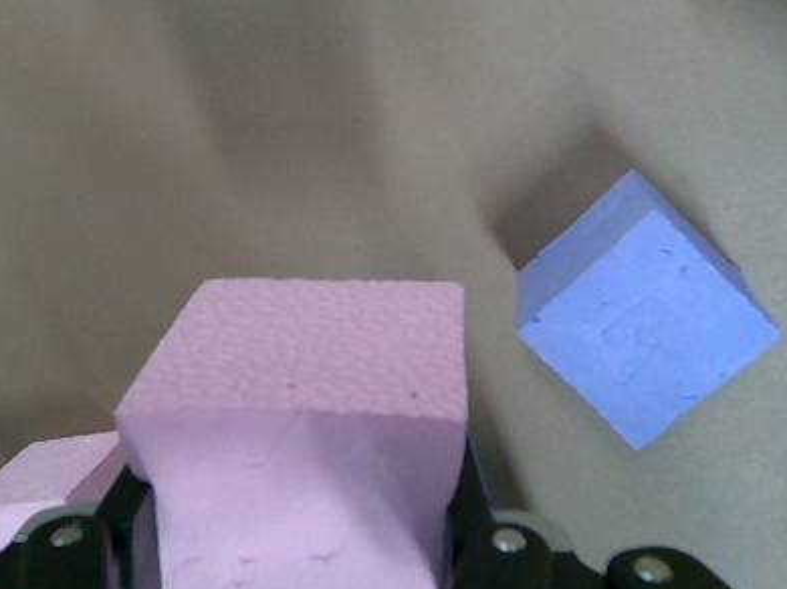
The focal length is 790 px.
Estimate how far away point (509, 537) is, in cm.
11.6
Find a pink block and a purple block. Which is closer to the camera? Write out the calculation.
Pink block: pixel (295, 418), depth: about 12.7 cm
Purple block: pixel (640, 313), depth: about 25.1 cm
Depths: 12.7 < 25.1
Closer: pink block
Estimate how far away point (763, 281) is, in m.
0.297
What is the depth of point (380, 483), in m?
0.128
